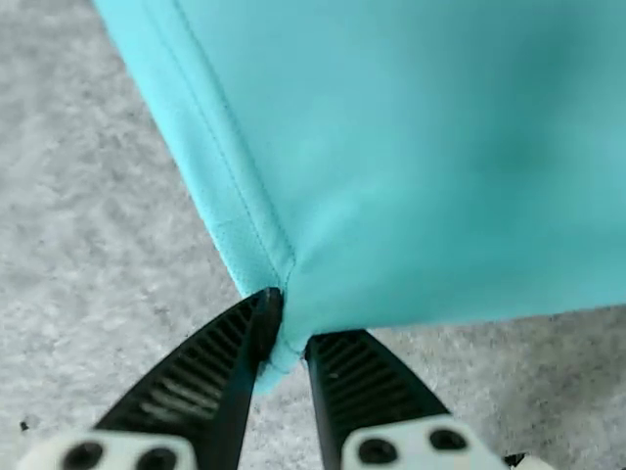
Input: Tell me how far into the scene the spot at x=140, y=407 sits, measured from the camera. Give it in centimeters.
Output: It's about 8.5 centimeters away.
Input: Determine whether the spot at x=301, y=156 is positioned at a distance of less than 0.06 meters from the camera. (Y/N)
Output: N
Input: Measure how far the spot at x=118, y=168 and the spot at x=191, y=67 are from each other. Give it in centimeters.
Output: Just about 4.0 centimeters.
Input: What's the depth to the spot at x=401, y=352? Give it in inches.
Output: Roughly 7.4 inches from the viewpoint.
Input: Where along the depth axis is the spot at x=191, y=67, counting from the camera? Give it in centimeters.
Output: Maybe 11.0 centimeters.
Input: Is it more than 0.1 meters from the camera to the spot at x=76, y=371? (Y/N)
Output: Y
